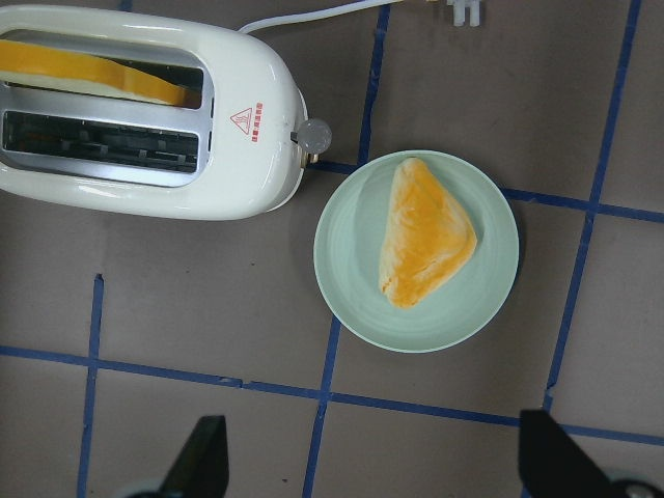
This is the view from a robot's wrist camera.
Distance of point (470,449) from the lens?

52.1 cm from the camera.

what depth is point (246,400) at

Approximately 51.0 cm.

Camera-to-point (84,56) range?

Approximately 25.9 cm.

